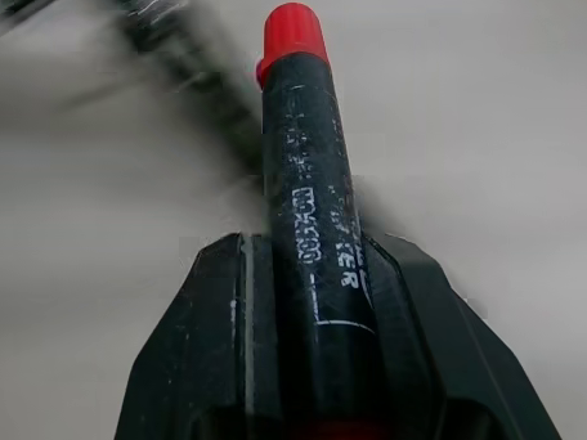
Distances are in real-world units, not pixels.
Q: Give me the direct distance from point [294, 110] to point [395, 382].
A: 2.4 in
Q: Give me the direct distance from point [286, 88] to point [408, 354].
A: 2.6 in
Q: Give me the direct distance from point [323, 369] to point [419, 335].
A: 0.5 in
